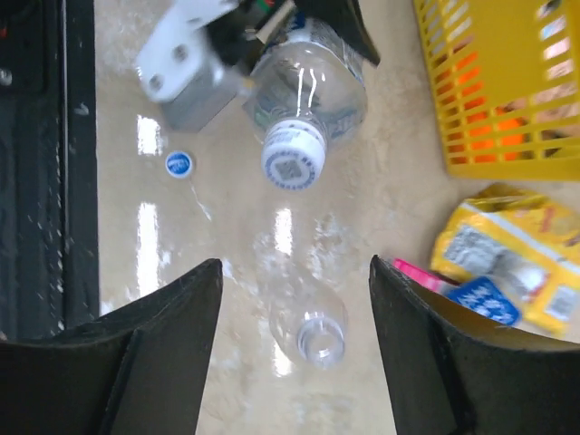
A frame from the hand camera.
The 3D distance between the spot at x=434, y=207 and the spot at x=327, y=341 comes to 0.296 m.
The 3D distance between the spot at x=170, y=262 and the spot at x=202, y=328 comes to 0.311 m.
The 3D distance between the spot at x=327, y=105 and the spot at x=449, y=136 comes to 0.307 m.
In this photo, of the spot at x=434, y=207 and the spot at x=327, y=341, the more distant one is the spot at x=434, y=207.
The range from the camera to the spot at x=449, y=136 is 0.435 m.
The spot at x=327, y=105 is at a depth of 0.183 m.
